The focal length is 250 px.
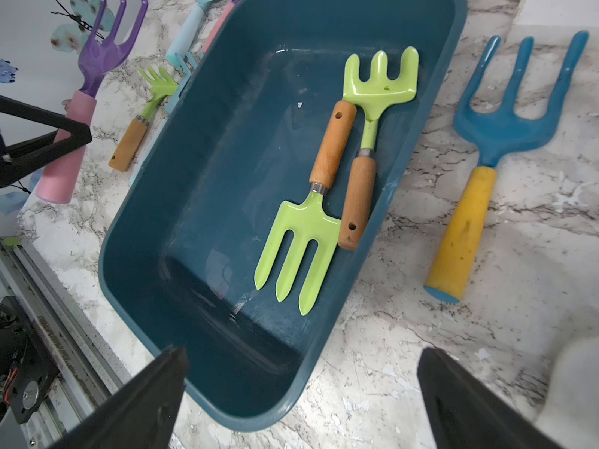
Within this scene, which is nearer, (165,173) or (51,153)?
(51,153)

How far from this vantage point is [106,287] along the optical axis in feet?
0.77

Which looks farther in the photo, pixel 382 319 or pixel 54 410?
pixel 54 410

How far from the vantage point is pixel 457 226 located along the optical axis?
0.19m

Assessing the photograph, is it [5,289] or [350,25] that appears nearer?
[350,25]

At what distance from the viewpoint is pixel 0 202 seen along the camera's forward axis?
1.650ft

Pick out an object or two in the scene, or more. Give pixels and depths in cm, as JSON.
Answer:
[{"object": "yellow handle", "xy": [463, 234], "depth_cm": 18.6}, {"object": "purple hand rake", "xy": [63, 178], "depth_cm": 22.7}, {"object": "green rake", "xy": [382, 77], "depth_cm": 24.0}, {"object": "green fork", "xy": [300, 240], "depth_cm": 24.0}, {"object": "box floor", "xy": [206, 195], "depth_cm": 30.9}]

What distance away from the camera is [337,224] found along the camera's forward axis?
232 mm

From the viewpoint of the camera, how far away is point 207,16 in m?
0.43

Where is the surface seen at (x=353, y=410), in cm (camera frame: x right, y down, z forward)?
(4.3, 13.7, 20.1)

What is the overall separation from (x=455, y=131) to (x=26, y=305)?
628 millimetres

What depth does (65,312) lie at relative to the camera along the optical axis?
38.2cm

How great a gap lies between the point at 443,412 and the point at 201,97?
313mm

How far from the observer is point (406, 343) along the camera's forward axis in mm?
200

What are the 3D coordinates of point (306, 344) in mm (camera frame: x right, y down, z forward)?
(6, 99, 224)

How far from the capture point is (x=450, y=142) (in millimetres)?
228

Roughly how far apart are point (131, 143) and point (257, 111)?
0.715 feet

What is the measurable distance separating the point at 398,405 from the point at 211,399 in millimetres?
137
